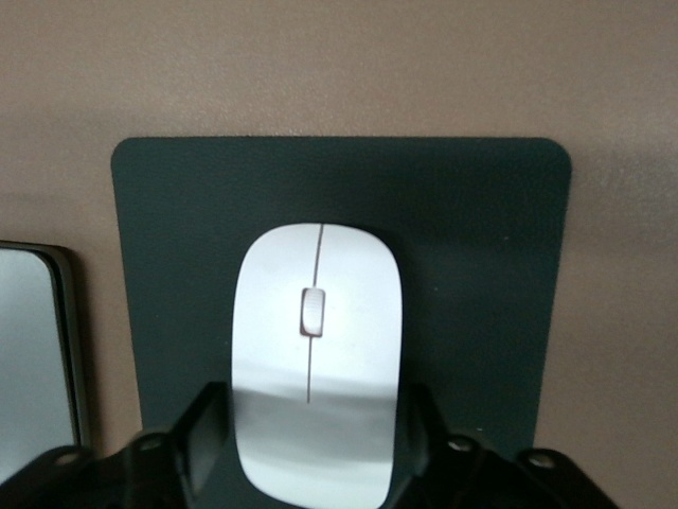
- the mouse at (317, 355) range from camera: 14 cm.
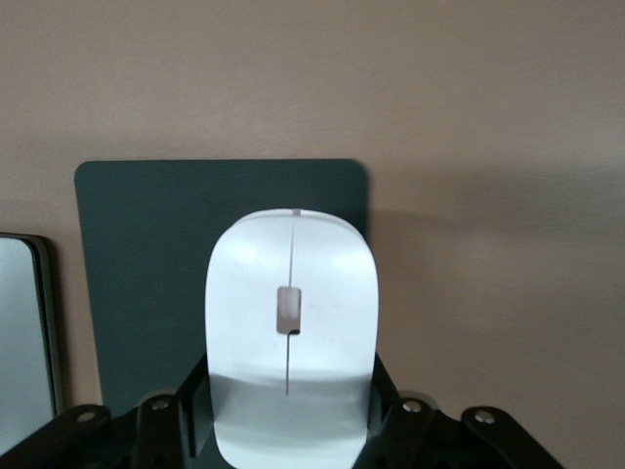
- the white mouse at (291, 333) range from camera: 12 cm.
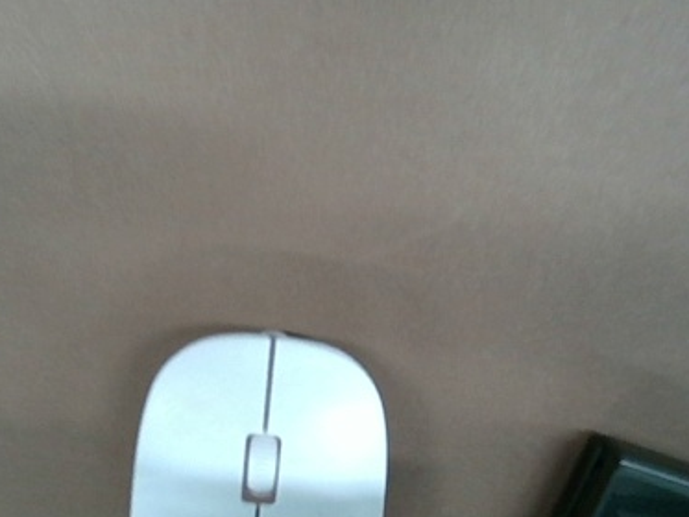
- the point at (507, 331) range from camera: 17 cm.
